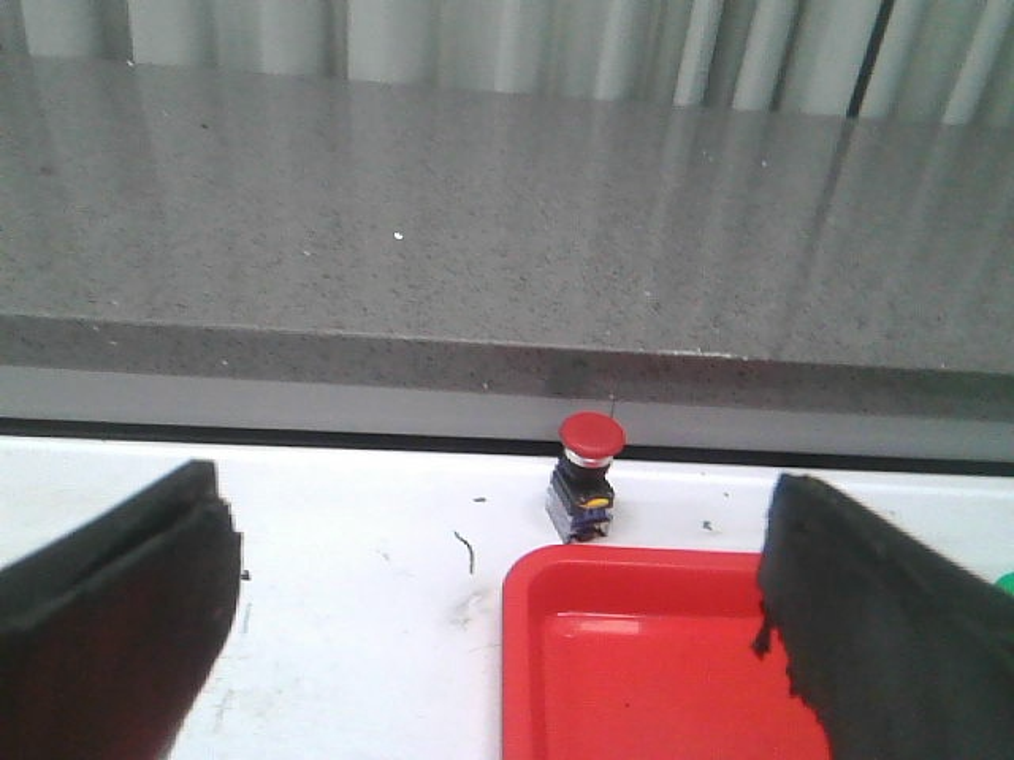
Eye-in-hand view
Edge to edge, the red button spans 38 millimetres.
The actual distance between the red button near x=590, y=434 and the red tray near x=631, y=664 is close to 124 millimetres.
